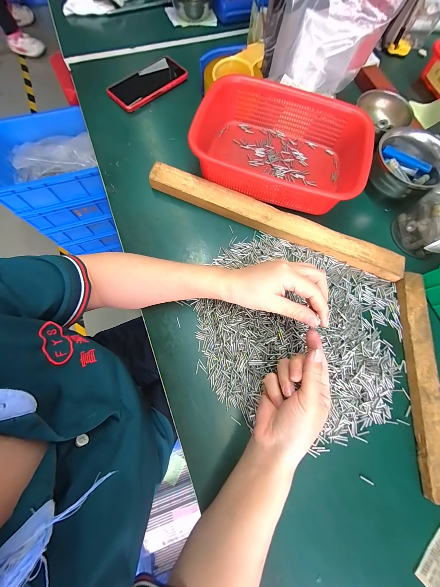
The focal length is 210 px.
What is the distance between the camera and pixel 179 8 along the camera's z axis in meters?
0.511

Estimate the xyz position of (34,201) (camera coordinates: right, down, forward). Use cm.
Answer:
(-61.5, -30.7, 70.8)

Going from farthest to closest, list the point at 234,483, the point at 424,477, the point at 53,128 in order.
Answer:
the point at 53,128
the point at 424,477
the point at 234,483

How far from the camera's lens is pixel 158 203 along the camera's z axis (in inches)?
15.47

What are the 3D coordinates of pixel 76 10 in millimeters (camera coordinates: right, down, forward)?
(-352, -697, 525)

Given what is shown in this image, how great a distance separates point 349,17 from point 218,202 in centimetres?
37.1

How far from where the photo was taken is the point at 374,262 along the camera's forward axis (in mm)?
344

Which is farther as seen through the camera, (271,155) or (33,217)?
(33,217)

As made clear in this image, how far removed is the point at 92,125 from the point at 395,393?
2.332 ft

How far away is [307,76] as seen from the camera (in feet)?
1.406

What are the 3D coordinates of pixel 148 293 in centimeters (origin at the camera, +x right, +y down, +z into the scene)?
(-9.6, 0.0, 28.5)

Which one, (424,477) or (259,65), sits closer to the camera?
(424,477)

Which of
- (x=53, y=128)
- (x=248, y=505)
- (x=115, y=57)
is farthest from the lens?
(x=53, y=128)

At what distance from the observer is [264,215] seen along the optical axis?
0.361 metres

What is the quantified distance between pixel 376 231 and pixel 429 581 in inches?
19.49

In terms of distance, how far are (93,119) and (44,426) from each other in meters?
0.542

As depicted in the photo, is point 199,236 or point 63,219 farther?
point 63,219

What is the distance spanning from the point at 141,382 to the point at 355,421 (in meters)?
0.365

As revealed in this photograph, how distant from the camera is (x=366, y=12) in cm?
34.3

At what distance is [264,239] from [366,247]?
0.546 ft

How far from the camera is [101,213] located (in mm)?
849

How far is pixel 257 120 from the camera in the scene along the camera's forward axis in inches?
16.91

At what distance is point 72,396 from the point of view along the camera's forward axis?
0.711ft
